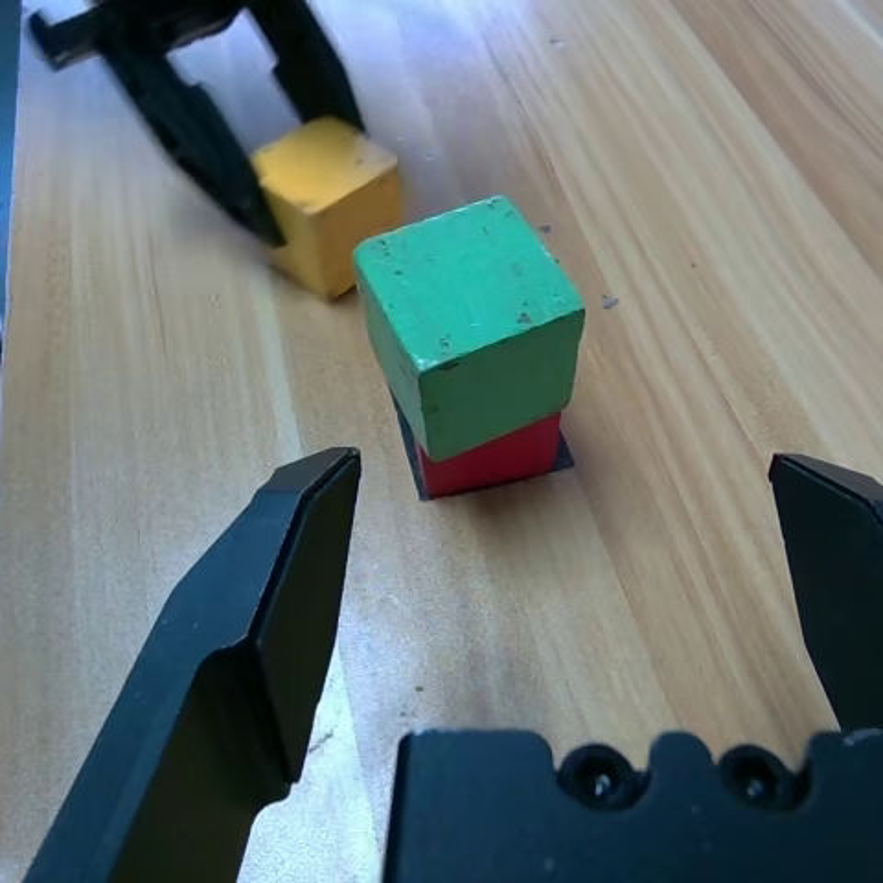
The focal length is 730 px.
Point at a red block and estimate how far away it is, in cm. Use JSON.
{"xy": [488, 462], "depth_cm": 20.9}
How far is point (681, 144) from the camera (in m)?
0.308
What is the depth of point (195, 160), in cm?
22.2
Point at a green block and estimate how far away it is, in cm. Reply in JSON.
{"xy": [470, 322], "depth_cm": 15.4}
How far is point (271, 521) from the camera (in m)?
0.096
